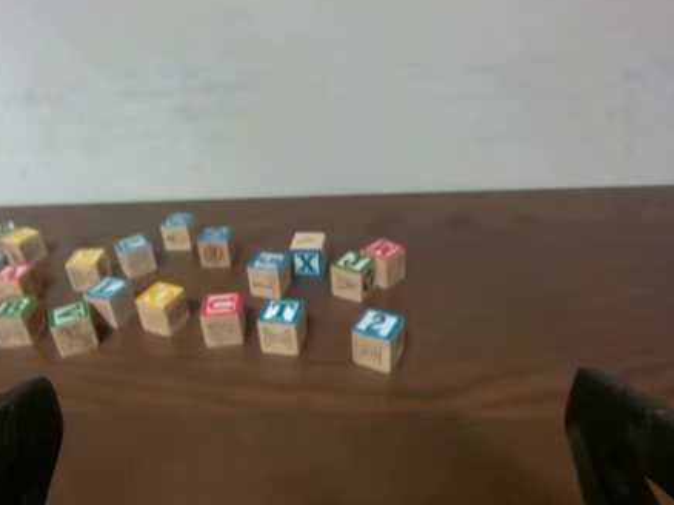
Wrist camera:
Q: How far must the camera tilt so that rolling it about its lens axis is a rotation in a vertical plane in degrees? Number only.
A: 30
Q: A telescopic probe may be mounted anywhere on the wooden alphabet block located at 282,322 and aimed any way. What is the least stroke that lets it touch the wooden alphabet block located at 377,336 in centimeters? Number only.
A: 4
